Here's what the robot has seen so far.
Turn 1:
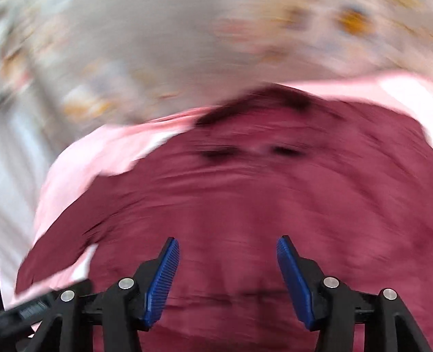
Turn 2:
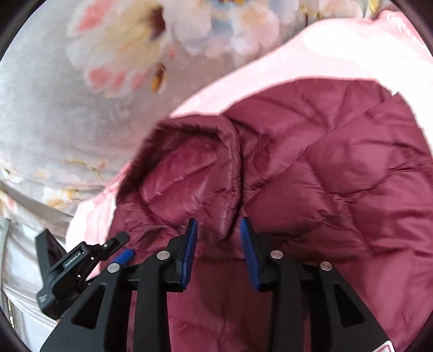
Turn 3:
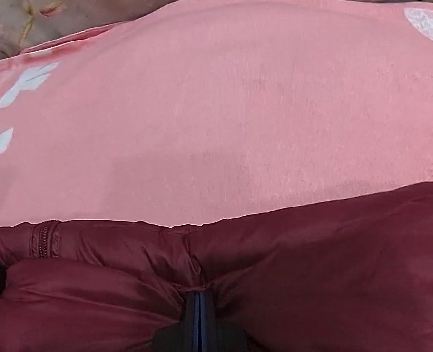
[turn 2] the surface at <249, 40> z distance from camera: 0.205 meters
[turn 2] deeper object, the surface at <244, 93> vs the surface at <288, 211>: The surface at <244, 93>
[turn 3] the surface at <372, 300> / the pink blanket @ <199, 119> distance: 0.171 meters
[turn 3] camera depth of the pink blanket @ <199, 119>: 0.222 meters
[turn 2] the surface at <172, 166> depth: 0.207 meters
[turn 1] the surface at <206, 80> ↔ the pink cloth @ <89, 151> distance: 0.373 meters
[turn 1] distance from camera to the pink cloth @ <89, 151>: 0.524 meters
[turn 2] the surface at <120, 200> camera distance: 0.240 meters
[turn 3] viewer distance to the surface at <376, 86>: 0.207 meters
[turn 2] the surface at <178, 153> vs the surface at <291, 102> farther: The surface at <178, 153>
